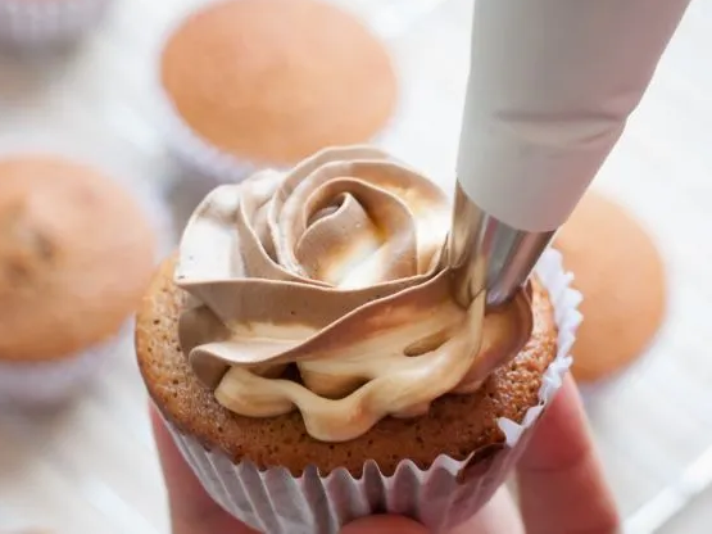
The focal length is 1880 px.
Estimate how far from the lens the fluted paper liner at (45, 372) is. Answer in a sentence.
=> The camera is 0.430 m from the fluted paper liner at (45, 372).
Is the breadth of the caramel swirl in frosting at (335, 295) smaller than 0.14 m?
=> yep
